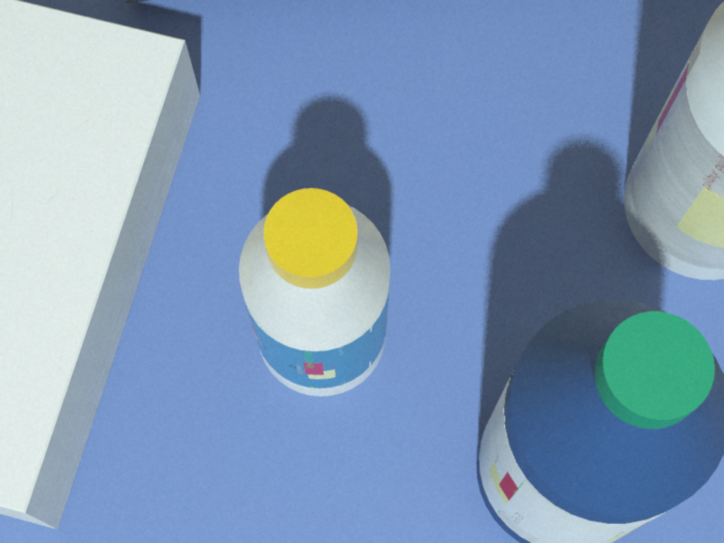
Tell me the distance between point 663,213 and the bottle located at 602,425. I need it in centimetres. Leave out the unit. 16.0
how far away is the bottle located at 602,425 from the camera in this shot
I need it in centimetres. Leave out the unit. 36.9
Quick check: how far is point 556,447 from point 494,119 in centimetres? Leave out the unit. 21.4
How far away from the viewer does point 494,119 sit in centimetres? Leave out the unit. 56.3
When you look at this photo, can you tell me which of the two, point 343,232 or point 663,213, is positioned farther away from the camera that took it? point 663,213
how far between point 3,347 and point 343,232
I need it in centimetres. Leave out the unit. 14.7
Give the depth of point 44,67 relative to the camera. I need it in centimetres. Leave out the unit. 51.2
